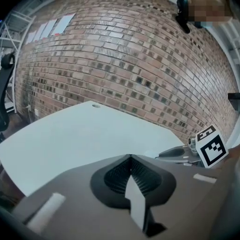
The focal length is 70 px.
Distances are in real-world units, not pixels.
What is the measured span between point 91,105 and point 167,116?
647 millimetres

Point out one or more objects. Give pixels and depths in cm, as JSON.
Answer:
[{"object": "table", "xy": [83, 136], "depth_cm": 21.3}]

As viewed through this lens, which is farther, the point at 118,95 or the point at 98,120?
the point at 118,95

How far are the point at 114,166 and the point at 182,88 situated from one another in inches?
29.65

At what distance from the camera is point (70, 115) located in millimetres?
280

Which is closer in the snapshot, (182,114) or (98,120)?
(98,120)

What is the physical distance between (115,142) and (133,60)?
0.56m

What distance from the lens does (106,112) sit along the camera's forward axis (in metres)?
0.46

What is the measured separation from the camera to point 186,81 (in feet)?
1.39

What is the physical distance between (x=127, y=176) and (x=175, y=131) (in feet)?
2.60

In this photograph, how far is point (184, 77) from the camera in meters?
0.41

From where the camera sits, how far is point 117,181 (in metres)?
0.07

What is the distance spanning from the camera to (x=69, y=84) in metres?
0.53

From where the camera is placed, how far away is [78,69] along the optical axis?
47.7cm

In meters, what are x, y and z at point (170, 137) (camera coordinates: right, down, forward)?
(0.368, 0.133, 0.435)

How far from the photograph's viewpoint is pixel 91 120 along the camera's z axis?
310 mm

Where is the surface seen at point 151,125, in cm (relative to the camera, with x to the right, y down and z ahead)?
(25.0, 4.8, 52.4)

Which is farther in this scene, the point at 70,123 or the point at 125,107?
the point at 125,107
